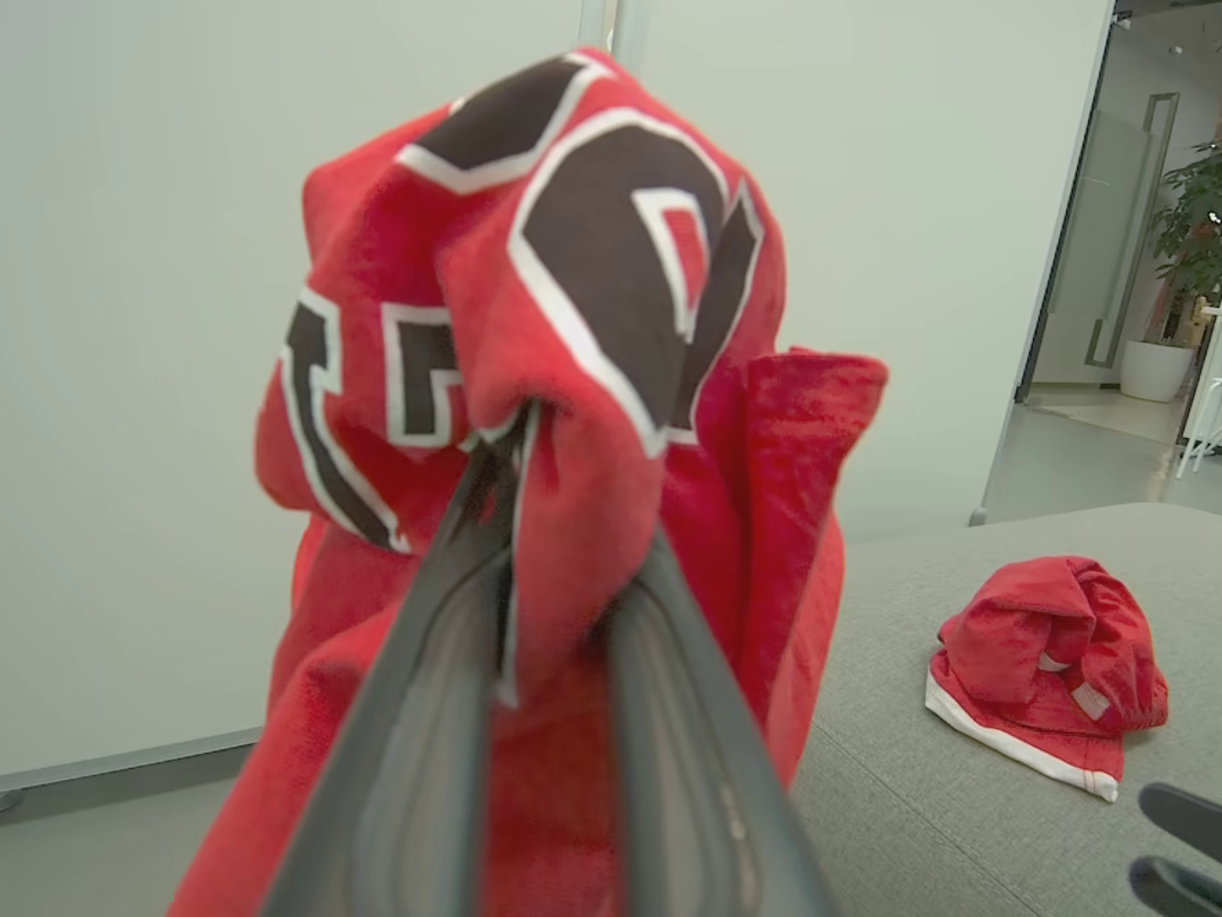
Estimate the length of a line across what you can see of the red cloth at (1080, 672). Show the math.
Physical size ≈ 14.6 cm
Edge pixels: (962, 611), (1166, 718)
Size in the image = sqrt((1166 - 962)^2 + (718 - 611)^2) = 230 px
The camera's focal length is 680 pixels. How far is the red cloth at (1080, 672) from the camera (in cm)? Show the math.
Distance = focal length * physical size / size in the image = 680 * 14.6 / 230 = 43.2 cm
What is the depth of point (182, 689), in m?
0.728
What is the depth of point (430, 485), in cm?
9.8
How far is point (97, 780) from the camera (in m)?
0.763
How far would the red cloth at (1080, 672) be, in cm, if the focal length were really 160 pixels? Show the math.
Distance = focal length * physical size / size in the image = 160 * 14.6 / 230 = 10.2 cm
